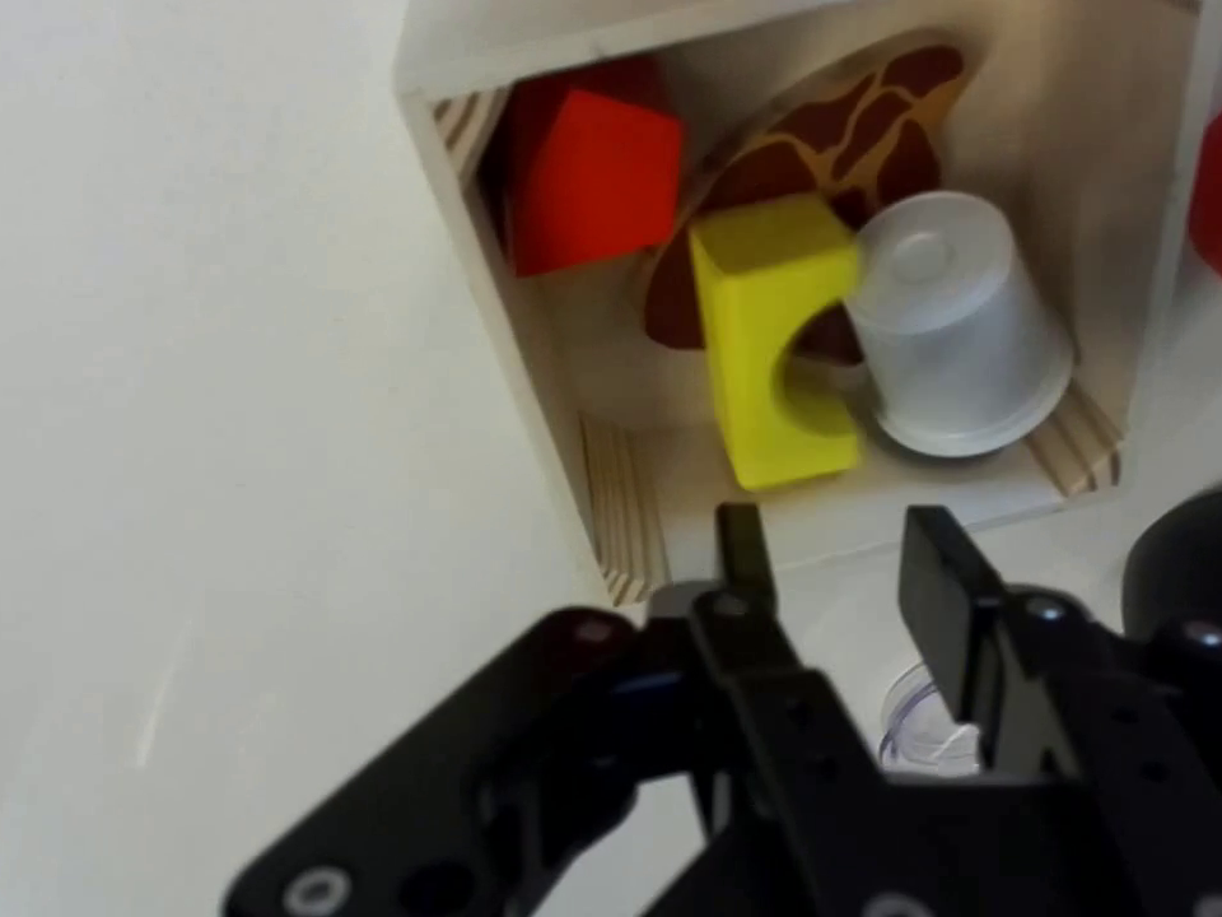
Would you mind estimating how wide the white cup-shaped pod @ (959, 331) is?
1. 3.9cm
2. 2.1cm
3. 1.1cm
1
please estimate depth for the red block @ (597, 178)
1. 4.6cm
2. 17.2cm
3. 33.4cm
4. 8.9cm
2
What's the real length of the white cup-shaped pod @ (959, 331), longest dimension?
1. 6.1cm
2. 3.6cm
1
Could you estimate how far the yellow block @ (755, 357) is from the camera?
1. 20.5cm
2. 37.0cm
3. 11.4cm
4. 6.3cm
1
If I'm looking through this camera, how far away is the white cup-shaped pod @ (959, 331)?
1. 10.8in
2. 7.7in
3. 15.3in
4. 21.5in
2
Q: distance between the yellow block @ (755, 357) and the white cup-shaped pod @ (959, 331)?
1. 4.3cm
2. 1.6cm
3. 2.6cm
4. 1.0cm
1
